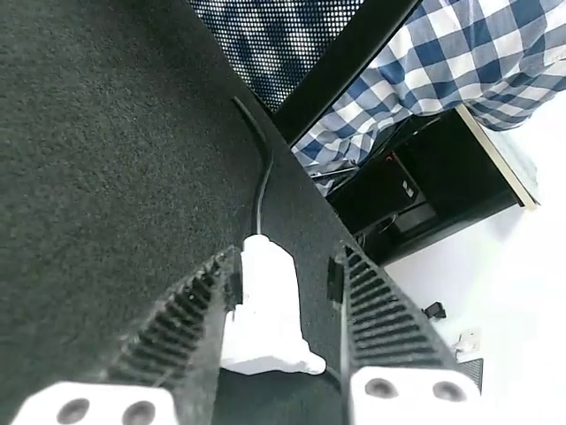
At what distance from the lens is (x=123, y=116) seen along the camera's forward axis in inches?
7.89

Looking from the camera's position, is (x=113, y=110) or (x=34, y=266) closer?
(x=34, y=266)

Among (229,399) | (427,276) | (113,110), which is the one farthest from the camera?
(427,276)

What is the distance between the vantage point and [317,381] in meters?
0.201

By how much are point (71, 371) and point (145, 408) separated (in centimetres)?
6.9

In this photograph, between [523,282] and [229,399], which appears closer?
[229,399]

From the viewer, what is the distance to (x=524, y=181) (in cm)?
98.6

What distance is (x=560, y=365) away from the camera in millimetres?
726

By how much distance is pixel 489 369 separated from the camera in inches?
32.48

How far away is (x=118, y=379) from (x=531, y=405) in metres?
0.841

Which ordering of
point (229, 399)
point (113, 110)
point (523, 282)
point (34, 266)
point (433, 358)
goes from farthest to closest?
point (523, 282) → point (113, 110) → point (229, 399) → point (34, 266) → point (433, 358)

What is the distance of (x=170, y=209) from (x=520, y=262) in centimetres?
99.7

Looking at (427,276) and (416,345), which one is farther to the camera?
(427,276)

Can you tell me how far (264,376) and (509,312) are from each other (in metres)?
0.892

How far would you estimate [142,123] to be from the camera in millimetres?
208

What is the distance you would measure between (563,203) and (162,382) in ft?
3.821

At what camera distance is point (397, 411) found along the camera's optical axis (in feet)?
0.240

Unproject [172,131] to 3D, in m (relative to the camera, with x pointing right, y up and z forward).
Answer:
(-0.058, 0.041, 0.220)

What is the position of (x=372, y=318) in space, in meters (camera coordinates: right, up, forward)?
(0.024, -0.028, 0.100)

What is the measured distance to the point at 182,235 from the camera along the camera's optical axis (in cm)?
18.9

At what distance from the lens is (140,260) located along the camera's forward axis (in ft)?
0.547

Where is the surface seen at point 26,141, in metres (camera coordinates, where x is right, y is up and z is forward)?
(-0.099, 0.025, 0.158)
